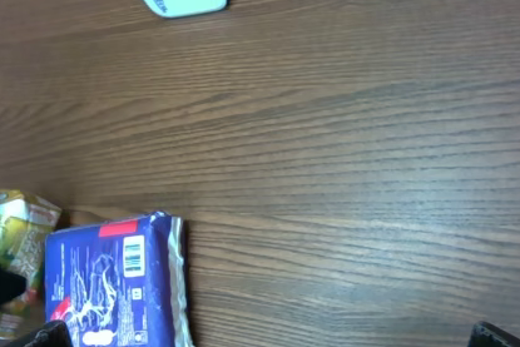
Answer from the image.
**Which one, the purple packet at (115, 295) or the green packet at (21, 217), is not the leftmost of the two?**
the purple packet

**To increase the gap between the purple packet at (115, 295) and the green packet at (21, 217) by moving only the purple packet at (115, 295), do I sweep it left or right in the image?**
right

